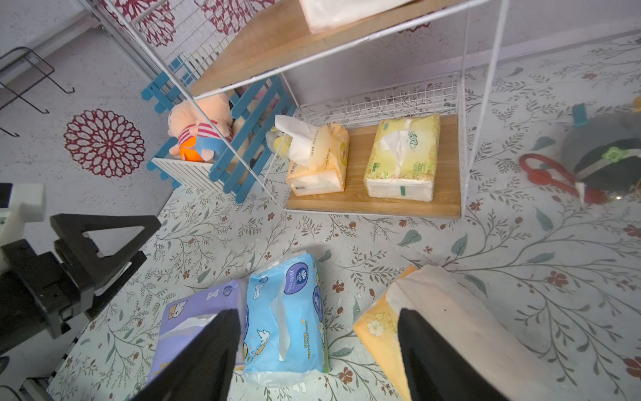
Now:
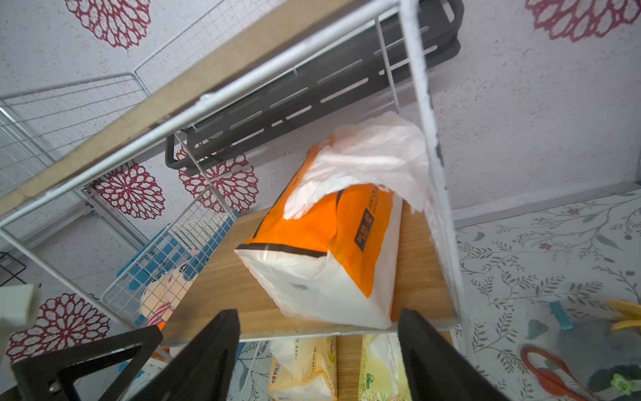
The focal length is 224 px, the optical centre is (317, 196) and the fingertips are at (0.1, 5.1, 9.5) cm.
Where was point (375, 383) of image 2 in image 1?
[381, 167]
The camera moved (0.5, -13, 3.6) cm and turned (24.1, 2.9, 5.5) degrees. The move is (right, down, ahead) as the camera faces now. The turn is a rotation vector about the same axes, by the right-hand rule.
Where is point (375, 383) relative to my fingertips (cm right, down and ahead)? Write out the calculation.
Same point in image 1: (381, 167)
Lens distortion: small, but non-square pixels can throw off triangulation
Estimated depth ~ 28.5 cm
Right of the camera ~ 7.4 cm
Down from the camera ~ 22.2 cm
From the fingertips = (right, down, depth) - fingertips = (7.4, 22.2, 28.5) - (0.1, 5.1, 9.5) = (7.3, 17.1, 19.0) cm
Between the fingers? no
